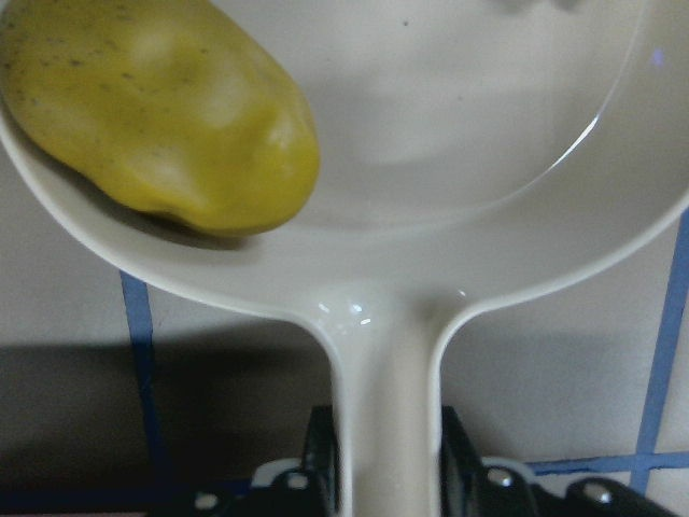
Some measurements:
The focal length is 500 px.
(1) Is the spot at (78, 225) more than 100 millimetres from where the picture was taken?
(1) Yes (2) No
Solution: 1
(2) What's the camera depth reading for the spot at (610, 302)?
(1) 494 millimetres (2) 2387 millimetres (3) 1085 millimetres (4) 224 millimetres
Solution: 4
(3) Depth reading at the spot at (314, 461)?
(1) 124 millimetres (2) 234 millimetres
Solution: 1
